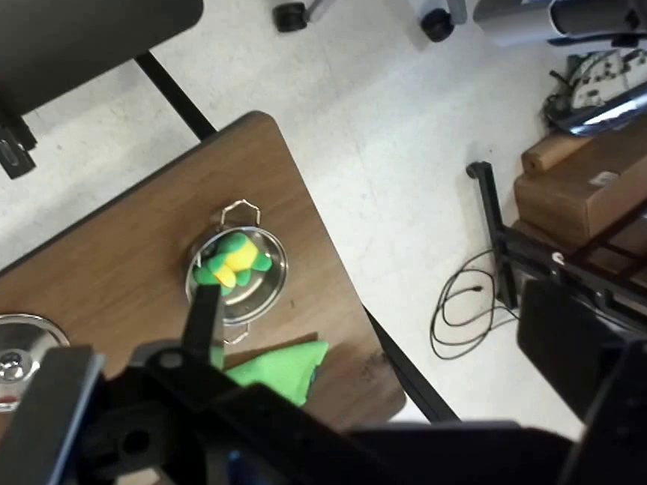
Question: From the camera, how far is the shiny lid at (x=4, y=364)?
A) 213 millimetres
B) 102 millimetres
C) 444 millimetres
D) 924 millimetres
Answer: C) 444 millimetres

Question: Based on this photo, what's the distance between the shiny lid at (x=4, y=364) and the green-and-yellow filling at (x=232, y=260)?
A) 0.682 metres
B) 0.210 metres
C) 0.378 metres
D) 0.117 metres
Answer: B) 0.210 metres

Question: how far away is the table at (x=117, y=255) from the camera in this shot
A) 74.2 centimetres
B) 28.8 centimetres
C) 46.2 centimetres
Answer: C) 46.2 centimetres

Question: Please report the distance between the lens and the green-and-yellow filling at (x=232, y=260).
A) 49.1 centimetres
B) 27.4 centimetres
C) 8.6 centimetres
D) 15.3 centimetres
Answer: A) 49.1 centimetres

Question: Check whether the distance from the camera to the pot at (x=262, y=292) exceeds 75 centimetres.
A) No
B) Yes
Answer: A) No

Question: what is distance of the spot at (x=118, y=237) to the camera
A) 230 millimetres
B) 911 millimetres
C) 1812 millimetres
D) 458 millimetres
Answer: D) 458 millimetres

